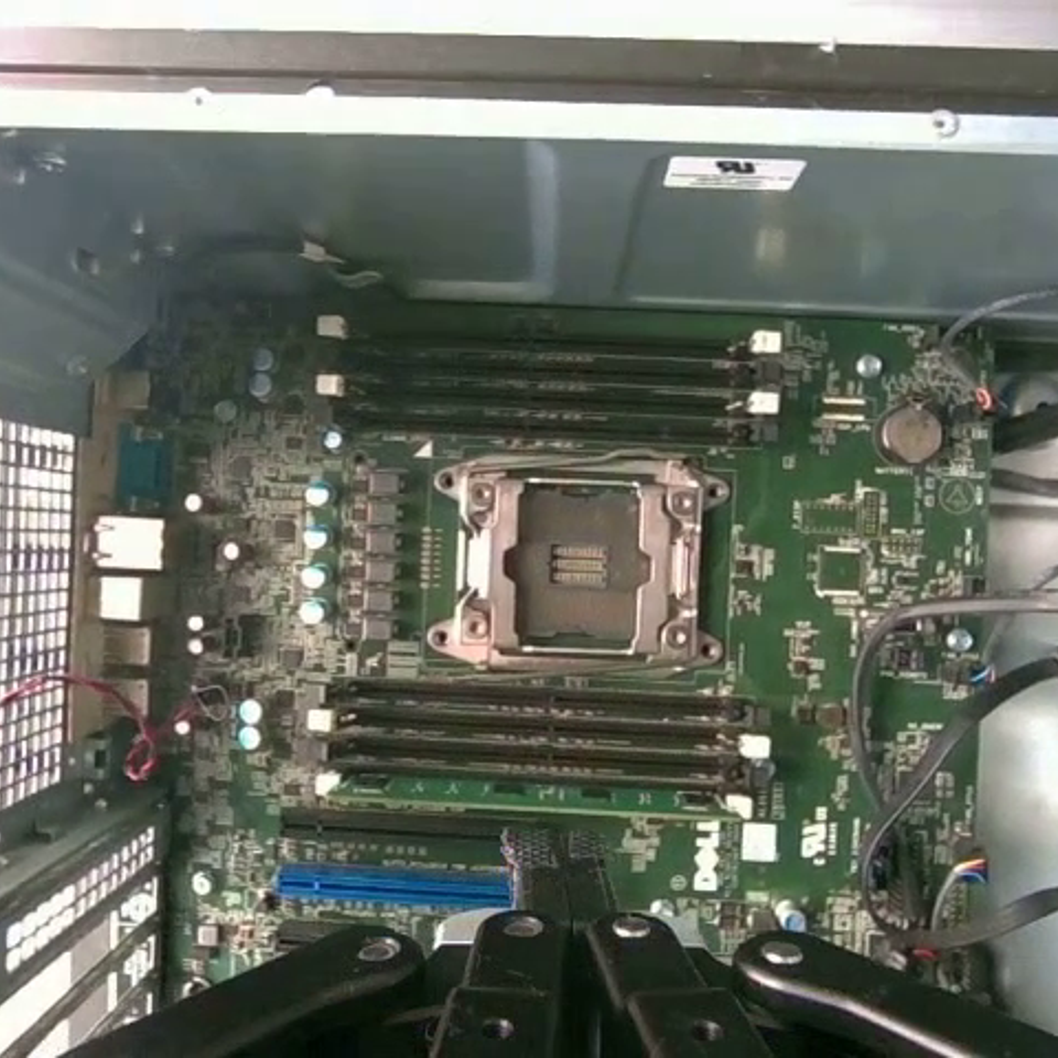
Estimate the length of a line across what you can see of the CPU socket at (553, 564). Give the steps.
True size ~ 8.6 cm
Edge pixels: (457, 564), (699, 564)
Size in pixels = 699 - 457 = 242 px
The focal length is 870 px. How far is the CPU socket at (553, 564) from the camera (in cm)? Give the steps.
Depth = focal length * true size / size in pixels = 870 * 8.6 / 242 = 30.9 cm
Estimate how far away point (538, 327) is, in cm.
31.4
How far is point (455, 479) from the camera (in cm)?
31.5
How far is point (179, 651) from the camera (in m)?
0.318
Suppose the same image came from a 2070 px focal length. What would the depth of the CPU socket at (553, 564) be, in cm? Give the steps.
Depth = focal length * true size / size in pixels = 2070 * 8.6 / 242 = 73.6 cm
